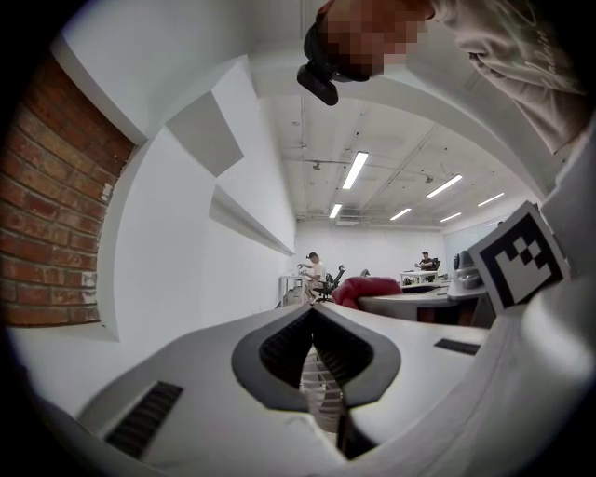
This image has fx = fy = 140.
Input: Figure out whether point (259,214) or point (410,207) is nearer the camera.
Output: point (259,214)
Input: Who's farther from the camera here, point (376,196) or point (390,163)?
Output: point (376,196)
Input: distance from camera to point (324,245)?
Output: 5.26 metres
Input: If you measured from the camera, would point (375,156) or point (260,262) be closer?
Output: point (260,262)
Input: need distance point (375,156) to point (324,245)
Output: 3.48 metres
